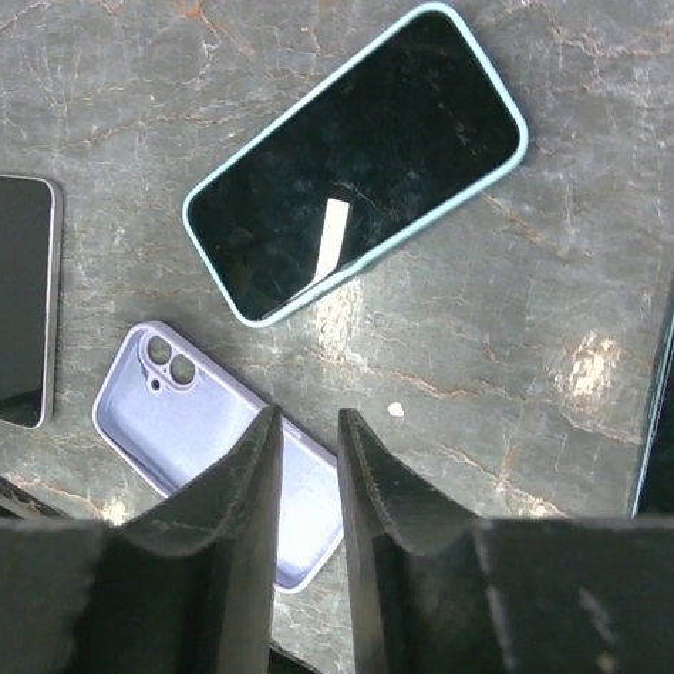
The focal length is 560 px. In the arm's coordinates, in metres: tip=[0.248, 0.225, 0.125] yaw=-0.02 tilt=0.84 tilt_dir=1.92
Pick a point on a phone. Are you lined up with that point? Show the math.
Phone: pixel (415, 124)
Where the gripper would land if lowered vertically: (403, 364)
Offset right in the picture ≈ 0.008 m
Offset up in the picture ≈ 0.101 m
Picture right, in the arm's axes = (cos(yaw), sin(yaw)) = (cos(-0.02), sin(-0.02)) = (1.000, -0.020)
Picture up, in the arm's axes = (-sin(yaw), cos(yaw)) = (0.020, 1.000)
Move = offset right × picture right + offset up × picture up = 0.008 × (1.000, -0.020) + 0.101 × (0.020, 1.000) = (0.010, 0.101) m
New position = tip + move = (0.248, 0.225) + (0.010, 0.101) = (0.258, 0.326) m
Distance to move = √(0.010² + 0.101²) = 0.101 m
Lined up (within 0.02 m)? 0.101 ≥ 0.02, so no
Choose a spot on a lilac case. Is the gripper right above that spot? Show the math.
Lilac case: pixel (169, 427)
Where the gripper would land if lowered vertically: (403, 364)
Offset right in the picture ≈ -0.129 m
Offset up in the picture ≈ -0.041 m
Picture right, in the arm's axes = (cos(yaw), sin(yaw)) = (cos(-0.02), sin(-0.02)) = (1.000, -0.020)
Picture up, in the arm's axes = (-sin(yaw), cos(yaw)) = (0.020, 1.000)
Move = offset right × picture right + offset up × picture up = -0.129 × (1.000, -0.020) + (-0.041) × (0.020, 1.000) = (-0.130, -0.038) m
New position = tip + move = (0.248, 0.225) + (-0.130, -0.038) = (0.118, 0.187) m
Distance to move = √((-0.130)² + (-0.038)²) = 0.135 m
Lined up (within 0.02 m)? 0.135 ≥ 0.02, so no
